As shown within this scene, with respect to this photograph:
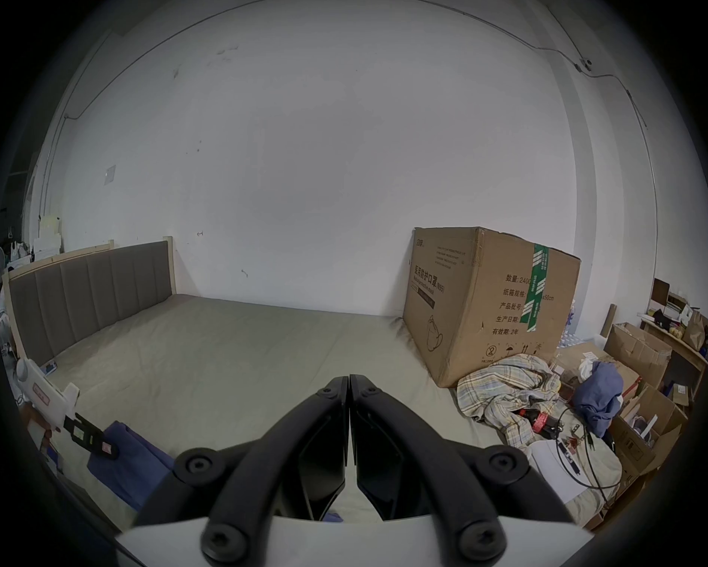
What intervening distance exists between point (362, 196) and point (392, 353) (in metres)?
0.766

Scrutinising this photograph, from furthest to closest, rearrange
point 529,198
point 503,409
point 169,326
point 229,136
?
1. point 529,198
2. point 229,136
3. point 169,326
4. point 503,409

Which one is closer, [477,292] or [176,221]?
[477,292]

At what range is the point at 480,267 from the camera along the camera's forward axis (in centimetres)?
49.8

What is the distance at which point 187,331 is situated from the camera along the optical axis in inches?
27.93

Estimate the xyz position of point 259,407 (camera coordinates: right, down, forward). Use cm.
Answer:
(-23.8, 31.2, 44.7)

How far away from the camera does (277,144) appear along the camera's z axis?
3.125ft

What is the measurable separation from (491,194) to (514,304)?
33.14 inches

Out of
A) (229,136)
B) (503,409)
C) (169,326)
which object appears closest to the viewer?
(503,409)

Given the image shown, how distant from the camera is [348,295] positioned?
1.158m

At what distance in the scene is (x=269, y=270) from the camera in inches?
44.06

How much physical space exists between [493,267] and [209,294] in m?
1.455

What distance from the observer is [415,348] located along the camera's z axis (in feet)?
2.743

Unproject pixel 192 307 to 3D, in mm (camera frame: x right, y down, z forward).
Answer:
(-892, 130, 949)

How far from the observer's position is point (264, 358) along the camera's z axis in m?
0.650

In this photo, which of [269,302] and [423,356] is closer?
[423,356]

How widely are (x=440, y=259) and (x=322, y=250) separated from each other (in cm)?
61.0

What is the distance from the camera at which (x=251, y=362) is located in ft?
2.021

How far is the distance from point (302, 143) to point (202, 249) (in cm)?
85.3

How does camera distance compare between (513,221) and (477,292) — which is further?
(513,221)

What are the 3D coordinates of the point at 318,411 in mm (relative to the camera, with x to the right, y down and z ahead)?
(-14, 48, 70)

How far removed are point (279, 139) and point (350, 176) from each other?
461mm

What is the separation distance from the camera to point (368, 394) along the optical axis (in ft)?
0.276
